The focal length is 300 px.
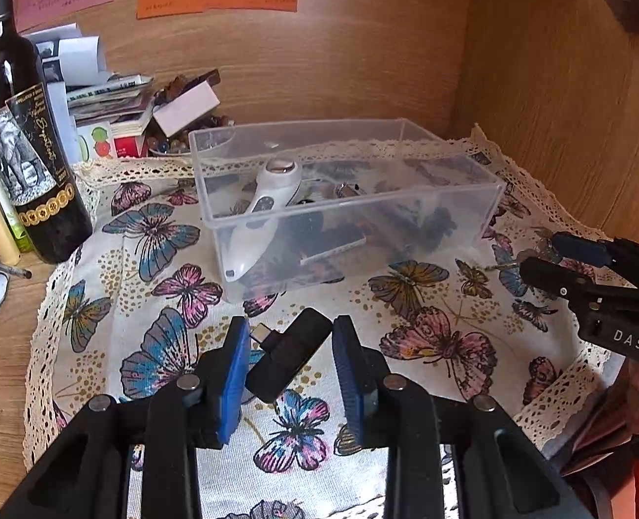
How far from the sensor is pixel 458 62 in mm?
420

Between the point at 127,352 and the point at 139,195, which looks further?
the point at 139,195

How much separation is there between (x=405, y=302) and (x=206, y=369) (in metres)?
0.169

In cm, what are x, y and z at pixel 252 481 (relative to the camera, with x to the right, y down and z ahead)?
(-3.0, 11.0, 11.7)

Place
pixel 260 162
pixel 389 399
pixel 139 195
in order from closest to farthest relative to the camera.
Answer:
pixel 389 399
pixel 139 195
pixel 260 162

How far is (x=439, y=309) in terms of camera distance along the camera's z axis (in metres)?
0.217

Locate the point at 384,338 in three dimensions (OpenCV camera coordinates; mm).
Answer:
(44, 53, 195)

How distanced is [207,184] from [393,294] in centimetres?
21.9

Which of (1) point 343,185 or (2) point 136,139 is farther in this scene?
(1) point 343,185

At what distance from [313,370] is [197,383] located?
0.108 meters

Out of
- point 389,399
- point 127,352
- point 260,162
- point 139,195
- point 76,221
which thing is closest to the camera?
point 389,399

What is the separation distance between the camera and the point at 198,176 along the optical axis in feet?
0.599

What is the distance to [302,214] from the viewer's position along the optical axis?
168 mm

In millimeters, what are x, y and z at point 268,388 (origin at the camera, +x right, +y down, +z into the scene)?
(-19, 51, 110)

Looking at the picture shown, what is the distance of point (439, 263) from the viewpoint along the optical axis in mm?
254

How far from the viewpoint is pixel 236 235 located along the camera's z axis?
16.1 centimetres

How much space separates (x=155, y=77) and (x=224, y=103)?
10.2 cm

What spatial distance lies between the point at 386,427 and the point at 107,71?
425mm

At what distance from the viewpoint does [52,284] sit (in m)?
0.186

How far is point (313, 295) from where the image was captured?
0.214 metres

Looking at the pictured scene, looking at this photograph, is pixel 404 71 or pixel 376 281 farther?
pixel 404 71

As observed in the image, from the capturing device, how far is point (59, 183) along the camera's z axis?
178 mm

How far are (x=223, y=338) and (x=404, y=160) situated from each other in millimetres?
304
